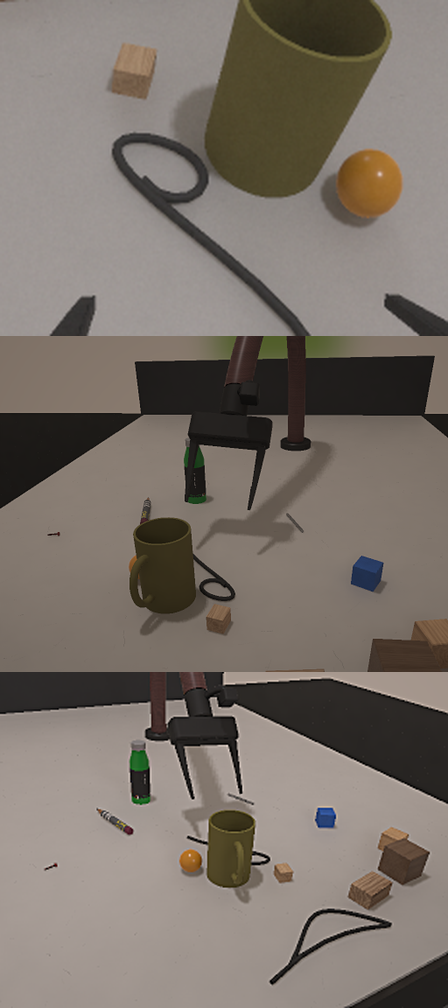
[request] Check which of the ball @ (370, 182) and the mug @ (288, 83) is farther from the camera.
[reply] the ball
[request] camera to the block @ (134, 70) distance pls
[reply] 12.0 inches
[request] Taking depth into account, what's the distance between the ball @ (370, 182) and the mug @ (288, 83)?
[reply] 3.3 inches
